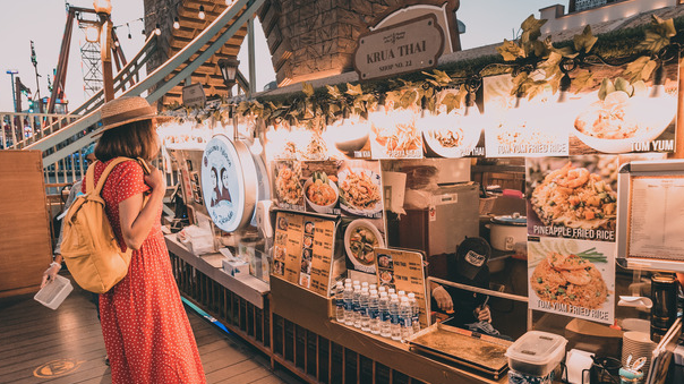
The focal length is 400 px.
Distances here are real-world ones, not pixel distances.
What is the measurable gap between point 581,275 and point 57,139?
357 inches

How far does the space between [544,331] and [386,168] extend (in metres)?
1.51

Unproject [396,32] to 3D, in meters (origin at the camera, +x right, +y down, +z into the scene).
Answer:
(0.36, -1.06, 2.66)

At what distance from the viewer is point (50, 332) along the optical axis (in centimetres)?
524

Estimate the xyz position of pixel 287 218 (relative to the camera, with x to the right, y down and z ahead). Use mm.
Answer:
(-531, 249, 3849)

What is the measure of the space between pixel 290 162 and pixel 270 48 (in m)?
3.65

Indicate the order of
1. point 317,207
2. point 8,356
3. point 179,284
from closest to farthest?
point 317,207 → point 8,356 → point 179,284

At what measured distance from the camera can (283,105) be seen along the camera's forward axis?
376 cm

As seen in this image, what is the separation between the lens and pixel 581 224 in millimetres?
2094

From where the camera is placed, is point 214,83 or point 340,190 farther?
point 214,83

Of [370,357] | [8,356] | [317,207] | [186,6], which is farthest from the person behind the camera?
[186,6]

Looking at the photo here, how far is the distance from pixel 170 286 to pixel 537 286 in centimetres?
225

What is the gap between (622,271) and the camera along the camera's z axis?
2268mm

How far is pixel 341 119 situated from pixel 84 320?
495 cm

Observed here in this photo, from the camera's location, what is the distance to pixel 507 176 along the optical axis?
10743 millimetres

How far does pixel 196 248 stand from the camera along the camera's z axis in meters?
5.39

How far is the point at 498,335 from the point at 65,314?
5999 mm

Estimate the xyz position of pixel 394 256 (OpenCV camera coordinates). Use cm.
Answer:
(39, 48, 299)

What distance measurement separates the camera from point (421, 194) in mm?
3418

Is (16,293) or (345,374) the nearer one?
(345,374)

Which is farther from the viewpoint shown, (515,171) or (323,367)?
(515,171)

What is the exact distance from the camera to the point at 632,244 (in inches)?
71.1

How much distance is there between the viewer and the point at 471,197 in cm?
416
